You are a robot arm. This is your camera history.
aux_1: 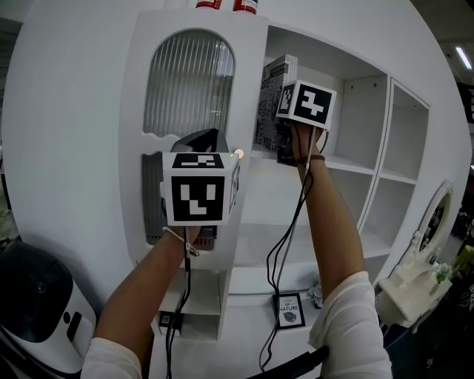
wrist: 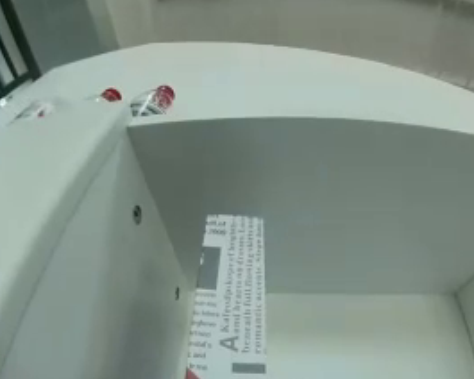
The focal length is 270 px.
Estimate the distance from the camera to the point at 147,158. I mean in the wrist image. 207 millimetres
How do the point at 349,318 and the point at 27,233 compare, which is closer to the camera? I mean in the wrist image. the point at 27,233
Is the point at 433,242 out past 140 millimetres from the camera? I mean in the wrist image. yes
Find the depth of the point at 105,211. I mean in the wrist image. 156 millimetres
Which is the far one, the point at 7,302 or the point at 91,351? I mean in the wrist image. the point at 91,351
